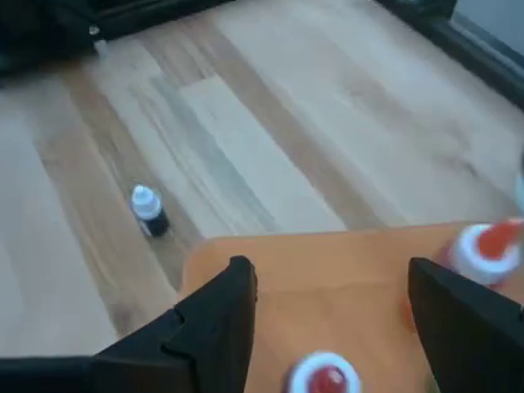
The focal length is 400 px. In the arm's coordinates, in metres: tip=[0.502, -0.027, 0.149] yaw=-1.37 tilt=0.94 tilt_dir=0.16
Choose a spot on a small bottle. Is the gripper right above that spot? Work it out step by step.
Small bottle: pixel (145, 201)
Where the gripper would land: (298, 379)
Error right in the image ~ -0.105 m
Error up in the image ~ 0.102 m
Image right, in the arm's axes = (cos(yaw), sin(yaw)) = (cos(-1.37), sin(-1.37)) = (0.199, -0.980)
Image up, in the arm's axes = (-sin(yaw), cos(yaw)) = (0.980, 0.199)
Move = error right * image right + error up * image up = -0.105 * (0.199, -0.980) + 0.102 * (0.980, 0.199) = (0.079, 0.123) m
Goal = tip + move = (0.502, -0.027) + (0.079, 0.123) = (0.581, 0.096) m
Length of the move = sqrt(0.079**2 + 0.123**2) = 0.146 m
Lined up (within 0.02 m)? 0.146 >= 0.02, so no
